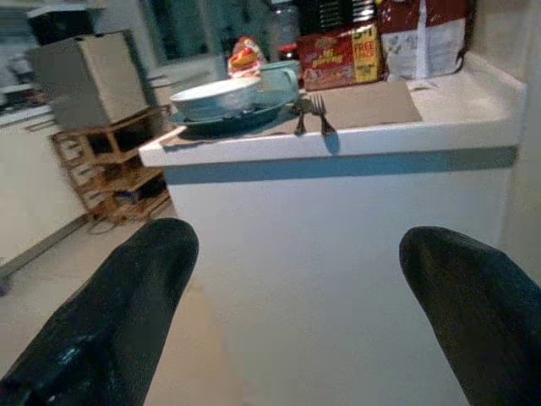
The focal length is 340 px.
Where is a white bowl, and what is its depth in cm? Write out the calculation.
Pixel: (213, 101)
Endpoints: (178, 109), (256, 90)
Size in the image = √((256 − 178)² + (109 − 90)²) = 80 px
Real size ≈ 12.8 cm
Depth = focal length × real size / size in the image = 340 × 12.8 / 80 = 54.4 cm
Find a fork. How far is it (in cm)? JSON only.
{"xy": [318, 105], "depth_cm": 59.5}
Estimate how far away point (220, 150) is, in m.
0.54
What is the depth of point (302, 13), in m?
0.89
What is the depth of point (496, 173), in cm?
43.8
